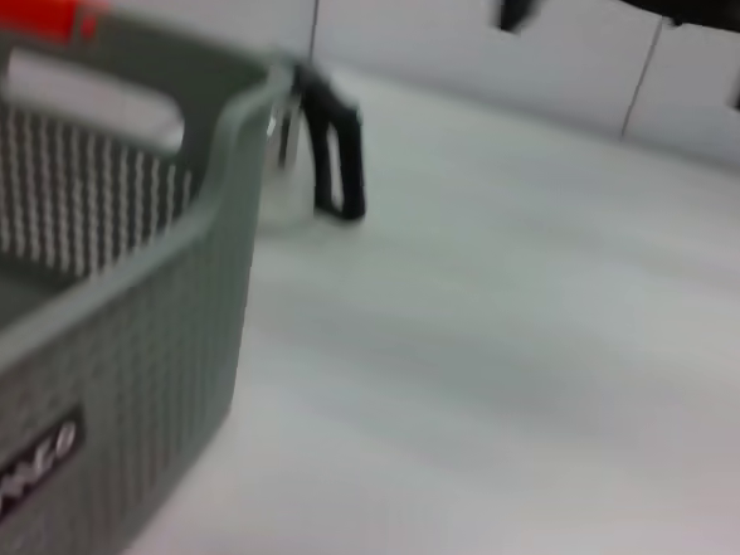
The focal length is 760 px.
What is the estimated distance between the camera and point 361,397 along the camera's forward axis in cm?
44.2

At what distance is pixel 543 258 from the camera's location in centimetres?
62.1

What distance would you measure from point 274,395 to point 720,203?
0.552 m

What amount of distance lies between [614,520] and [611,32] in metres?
0.599

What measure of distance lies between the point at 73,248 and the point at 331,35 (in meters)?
0.579

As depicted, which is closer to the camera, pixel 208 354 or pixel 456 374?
pixel 208 354

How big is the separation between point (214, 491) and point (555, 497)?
17.6 cm

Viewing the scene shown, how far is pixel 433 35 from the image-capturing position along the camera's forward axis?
0.894m

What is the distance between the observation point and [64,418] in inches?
9.62

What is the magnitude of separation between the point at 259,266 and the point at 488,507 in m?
0.241

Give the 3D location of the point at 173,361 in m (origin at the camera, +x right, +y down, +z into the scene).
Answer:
(-0.079, 0.034, 0.306)

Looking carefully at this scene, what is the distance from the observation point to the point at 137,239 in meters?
0.415

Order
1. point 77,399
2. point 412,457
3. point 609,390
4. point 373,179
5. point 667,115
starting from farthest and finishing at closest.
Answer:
point 667,115 > point 373,179 > point 609,390 > point 412,457 > point 77,399

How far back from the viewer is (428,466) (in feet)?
1.330

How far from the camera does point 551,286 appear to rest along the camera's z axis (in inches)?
23.10

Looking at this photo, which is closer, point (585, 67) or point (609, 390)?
point (609, 390)

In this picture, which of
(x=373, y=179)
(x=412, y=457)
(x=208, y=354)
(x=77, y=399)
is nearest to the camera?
(x=77, y=399)

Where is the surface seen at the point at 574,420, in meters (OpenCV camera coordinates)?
(0.121, 0.085, 0.458)

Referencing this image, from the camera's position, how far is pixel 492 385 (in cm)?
47.2

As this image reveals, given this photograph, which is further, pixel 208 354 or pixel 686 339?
pixel 686 339

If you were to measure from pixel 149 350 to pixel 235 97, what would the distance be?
0.128 m

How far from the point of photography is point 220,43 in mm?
346

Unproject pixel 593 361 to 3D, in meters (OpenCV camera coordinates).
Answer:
(0.148, 0.056, 0.513)
